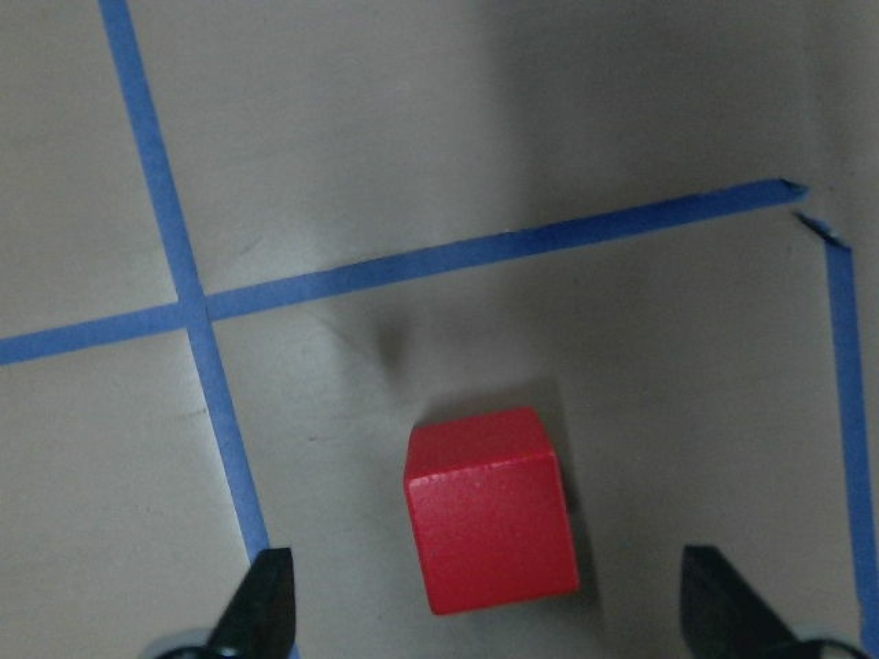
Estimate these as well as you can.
How close are the fingertips to the red block, distance-wise? Roughly is fine. Tell me briefly. Answer: Roughly 0.04 m.
